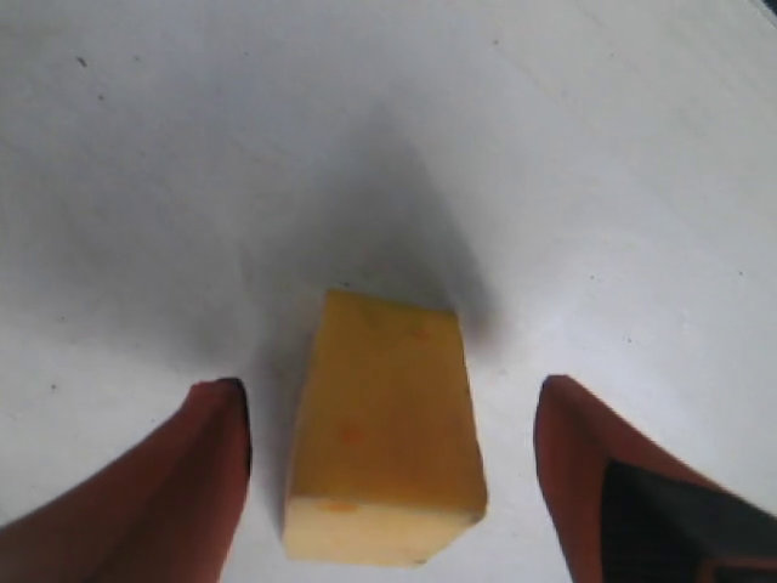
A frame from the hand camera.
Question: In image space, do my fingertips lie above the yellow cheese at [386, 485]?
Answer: Yes.

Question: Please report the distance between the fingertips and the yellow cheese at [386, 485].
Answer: My estimate: 0.8 inches.

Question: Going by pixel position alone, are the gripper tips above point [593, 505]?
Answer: Yes.

